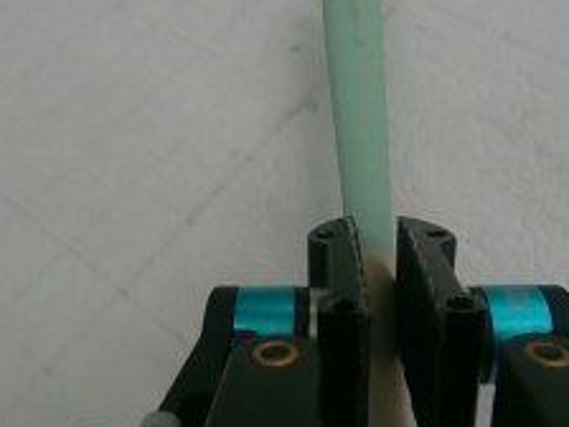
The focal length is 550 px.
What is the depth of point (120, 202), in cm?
14.5
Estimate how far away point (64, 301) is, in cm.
13.3
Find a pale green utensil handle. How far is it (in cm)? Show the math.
Pixel: (351, 44)
Edge pixels: (334, 100), (384, 97)
Apparent span = √((384 - 334)² + (100 - 97)²) = 50 px
True span ≈ 1.4 cm
Distance = focal length · true span / apparent span = 550 · 1.4 / 50 = 15.4 cm
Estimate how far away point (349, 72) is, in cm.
15.5
